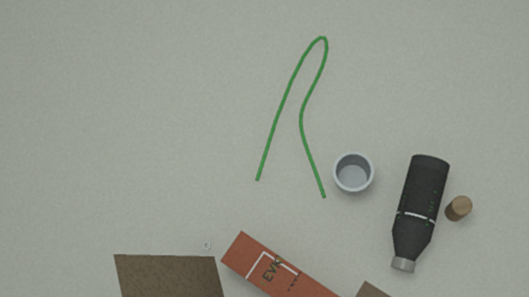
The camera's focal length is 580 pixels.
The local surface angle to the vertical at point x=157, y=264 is 17°.
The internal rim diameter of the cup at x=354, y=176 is 1.8 inches.
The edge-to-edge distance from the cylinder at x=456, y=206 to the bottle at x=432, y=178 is 0.4 inches.
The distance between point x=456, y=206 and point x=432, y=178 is 1.8 inches.
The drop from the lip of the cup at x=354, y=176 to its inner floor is 1.8 inches.
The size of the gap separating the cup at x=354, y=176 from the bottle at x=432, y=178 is 1.6 inches.
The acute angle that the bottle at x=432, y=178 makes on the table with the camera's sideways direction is 72°.
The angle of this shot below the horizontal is 73°.
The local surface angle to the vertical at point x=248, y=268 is 90°.
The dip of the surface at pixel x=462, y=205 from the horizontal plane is 0°.
